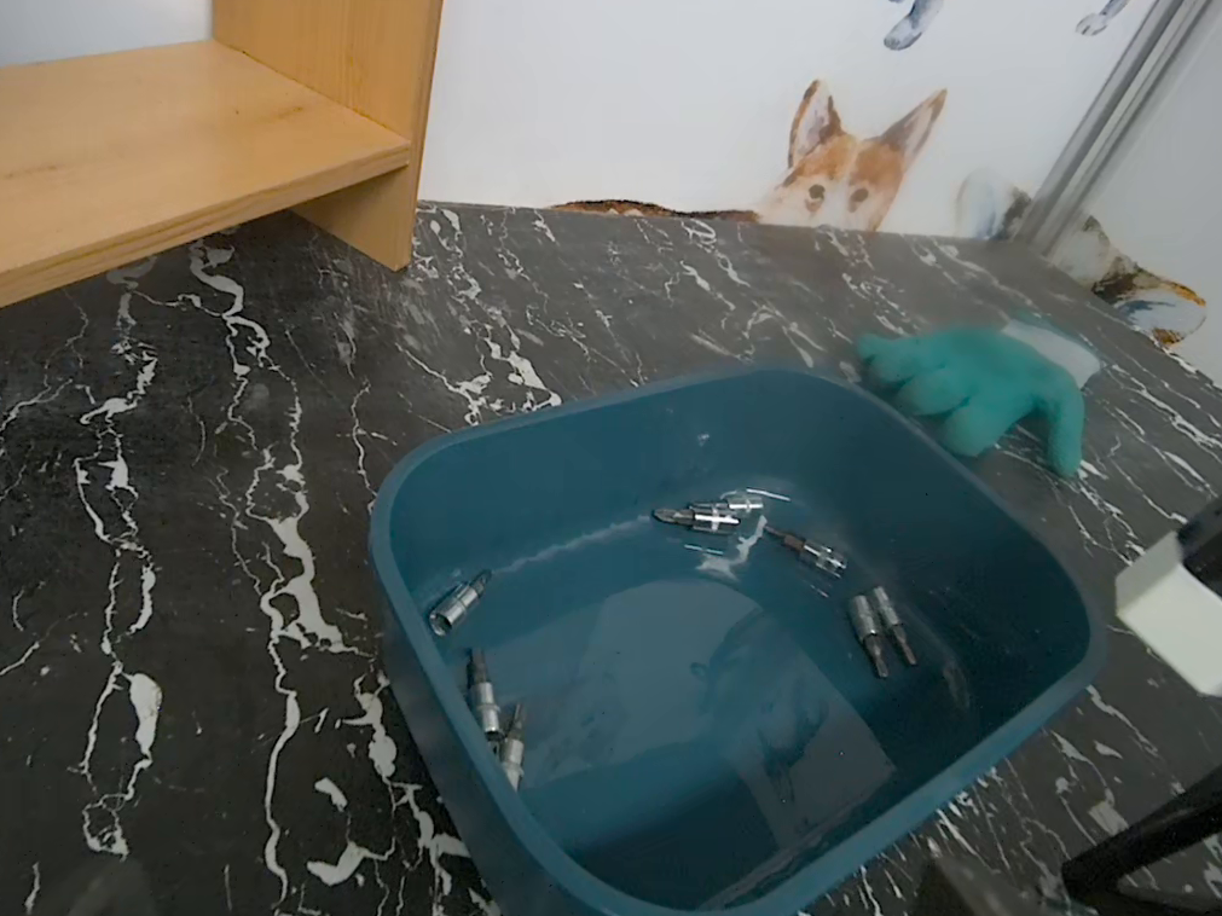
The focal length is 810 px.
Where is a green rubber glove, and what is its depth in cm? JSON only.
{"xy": [969, 377], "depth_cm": 49.8}
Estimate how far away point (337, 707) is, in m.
0.267
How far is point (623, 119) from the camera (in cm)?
59.5
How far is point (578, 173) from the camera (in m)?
0.608
